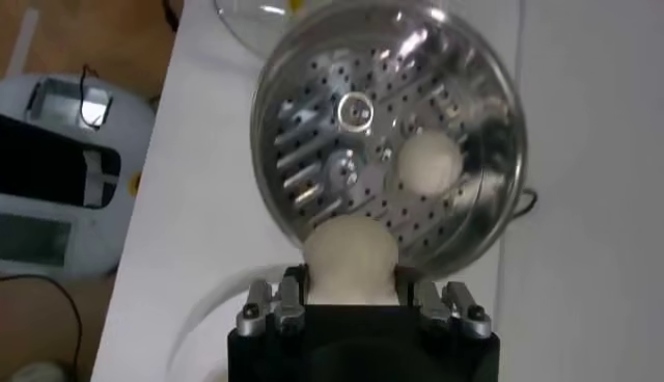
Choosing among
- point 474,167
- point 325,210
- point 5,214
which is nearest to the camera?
point 325,210

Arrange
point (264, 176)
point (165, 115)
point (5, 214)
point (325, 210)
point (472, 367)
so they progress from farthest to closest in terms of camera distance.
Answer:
1. point (5, 214)
2. point (165, 115)
3. point (325, 210)
4. point (264, 176)
5. point (472, 367)

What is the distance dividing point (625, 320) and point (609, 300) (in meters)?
0.045

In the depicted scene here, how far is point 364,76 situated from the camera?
1.355 ft

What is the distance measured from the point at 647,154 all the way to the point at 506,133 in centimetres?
50.3

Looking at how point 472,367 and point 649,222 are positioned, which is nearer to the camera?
point 472,367

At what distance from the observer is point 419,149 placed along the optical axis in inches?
15.48

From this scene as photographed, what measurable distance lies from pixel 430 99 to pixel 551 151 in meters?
0.346

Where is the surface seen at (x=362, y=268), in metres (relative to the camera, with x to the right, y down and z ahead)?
(0.018, 0.052, 0.234)

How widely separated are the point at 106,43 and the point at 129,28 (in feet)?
0.316

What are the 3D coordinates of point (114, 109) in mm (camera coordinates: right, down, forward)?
(-631, -236, 961)

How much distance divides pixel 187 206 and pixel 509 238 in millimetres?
534

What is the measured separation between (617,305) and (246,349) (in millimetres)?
744

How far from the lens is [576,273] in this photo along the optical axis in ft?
1.991

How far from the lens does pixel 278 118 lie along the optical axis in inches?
15.20

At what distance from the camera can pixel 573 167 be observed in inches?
24.91

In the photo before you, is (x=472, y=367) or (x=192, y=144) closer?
(x=472, y=367)

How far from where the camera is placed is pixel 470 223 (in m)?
0.412

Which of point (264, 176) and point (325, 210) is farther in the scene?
point (325, 210)

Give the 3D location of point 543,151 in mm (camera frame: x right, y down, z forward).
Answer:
(384, -77, 625)

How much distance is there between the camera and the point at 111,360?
453mm

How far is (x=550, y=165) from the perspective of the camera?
2.048 feet

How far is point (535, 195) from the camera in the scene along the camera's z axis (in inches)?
23.91
